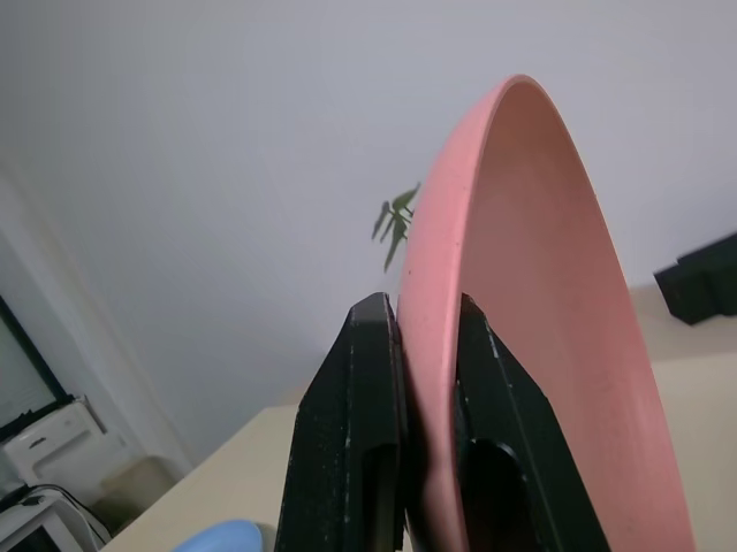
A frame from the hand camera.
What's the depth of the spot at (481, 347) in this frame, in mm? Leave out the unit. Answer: 68
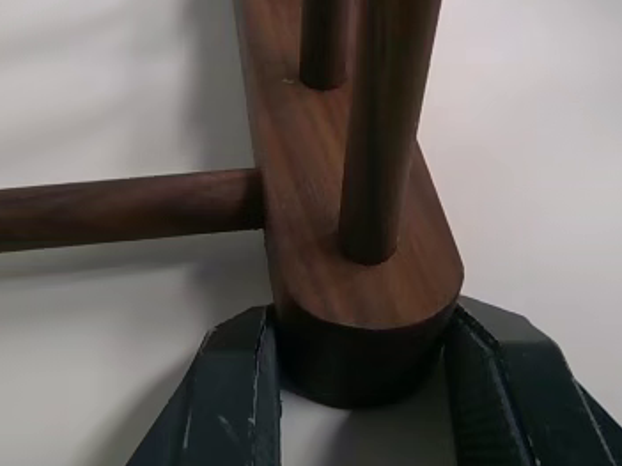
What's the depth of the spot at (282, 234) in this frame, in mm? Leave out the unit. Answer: 89
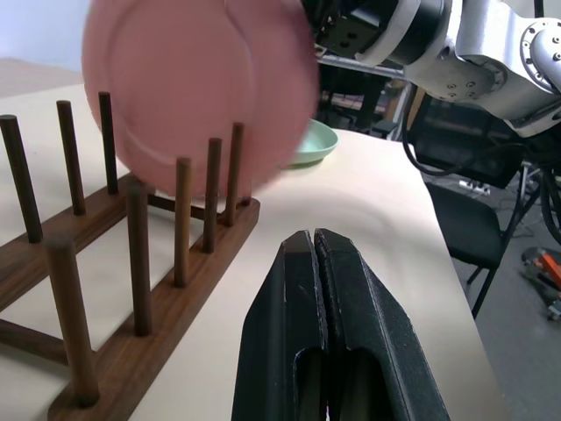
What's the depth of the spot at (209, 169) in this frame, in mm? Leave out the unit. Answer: 207
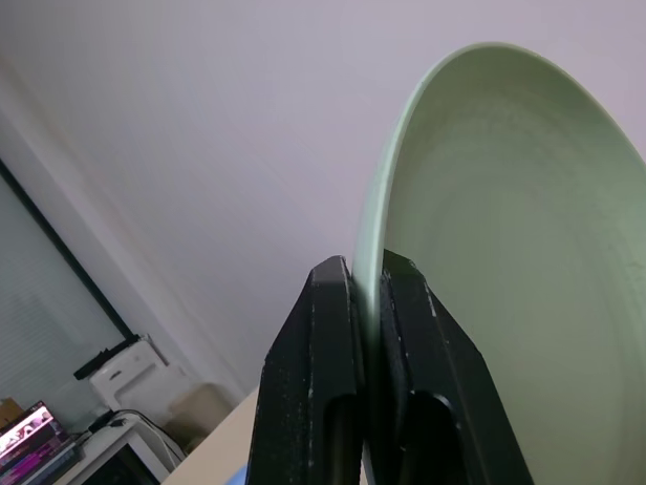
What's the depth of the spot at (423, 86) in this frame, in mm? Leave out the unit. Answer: 105
